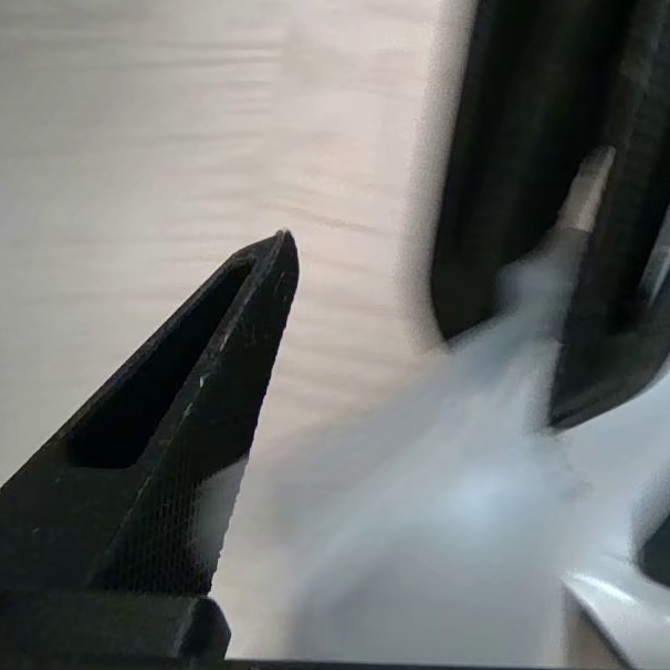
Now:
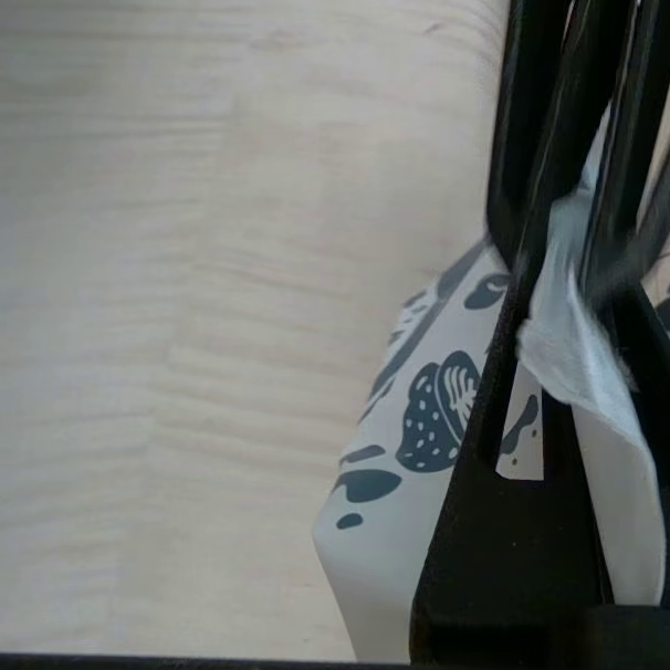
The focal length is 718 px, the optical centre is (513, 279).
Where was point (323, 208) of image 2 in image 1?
[381, 143]
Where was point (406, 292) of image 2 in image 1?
hidden
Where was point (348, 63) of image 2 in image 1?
out of view
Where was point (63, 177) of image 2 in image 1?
[123, 108]
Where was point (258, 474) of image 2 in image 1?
[315, 415]
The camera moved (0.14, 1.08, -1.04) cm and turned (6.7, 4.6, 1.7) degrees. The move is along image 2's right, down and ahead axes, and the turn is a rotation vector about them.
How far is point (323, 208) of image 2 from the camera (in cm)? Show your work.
In image 1: (381, 143)
Lens distortion: small
Corrected for the turn = (381, 143) rotated by (-6.7, -4.6, -1.7) degrees = (320, 232)
Disparity in y = 232 - 208 = 24 px
Pixels from centre = 232 - 279 = -47 px
Depth = (focal length * move down - pixels from centre * move ahead) / disparity = (718 * 1.08 - (-47) * (-1.04)) / 24 = (775.44 - 48.88) / 24 = 726.56 / 24 = 30.3 cm
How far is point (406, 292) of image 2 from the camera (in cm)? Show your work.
In image 1: hidden, so can't triangulate
Depth: about 29.6 cm
